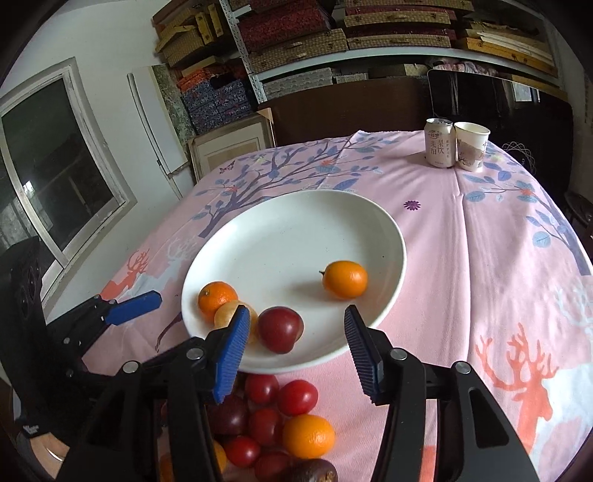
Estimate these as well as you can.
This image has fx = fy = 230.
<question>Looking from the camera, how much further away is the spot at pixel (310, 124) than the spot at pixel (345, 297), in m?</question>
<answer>0.899 metres.</answer>
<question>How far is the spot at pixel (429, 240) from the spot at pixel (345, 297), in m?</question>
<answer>0.133 metres.</answer>
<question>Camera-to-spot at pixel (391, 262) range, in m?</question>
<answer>0.213 metres.</answer>
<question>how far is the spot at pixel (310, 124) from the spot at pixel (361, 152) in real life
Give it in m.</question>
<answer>0.785 metres.</answer>
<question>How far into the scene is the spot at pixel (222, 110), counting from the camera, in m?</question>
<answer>1.258 metres.</answer>
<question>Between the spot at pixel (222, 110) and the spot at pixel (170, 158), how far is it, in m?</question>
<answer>0.485 metres.</answer>
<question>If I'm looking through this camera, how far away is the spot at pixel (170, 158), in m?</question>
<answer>1.295 metres.</answer>
